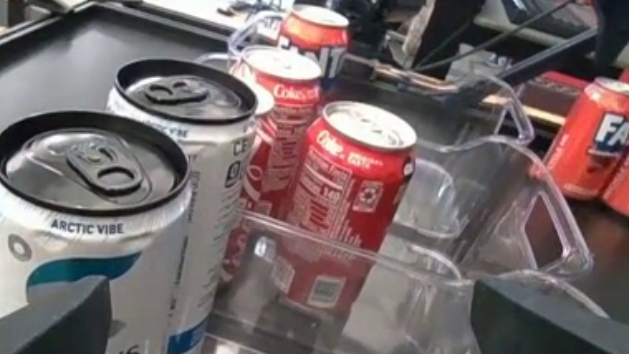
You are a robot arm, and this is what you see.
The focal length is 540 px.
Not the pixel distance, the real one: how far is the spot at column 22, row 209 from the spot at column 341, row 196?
19.4 cm
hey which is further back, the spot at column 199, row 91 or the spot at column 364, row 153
the spot at column 364, row 153
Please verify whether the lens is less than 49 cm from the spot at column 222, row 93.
yes
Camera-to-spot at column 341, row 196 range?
29.7 cm
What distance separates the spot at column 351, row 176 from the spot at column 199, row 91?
11.4 cm
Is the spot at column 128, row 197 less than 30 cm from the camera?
yes
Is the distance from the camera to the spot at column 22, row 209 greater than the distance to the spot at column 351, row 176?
no
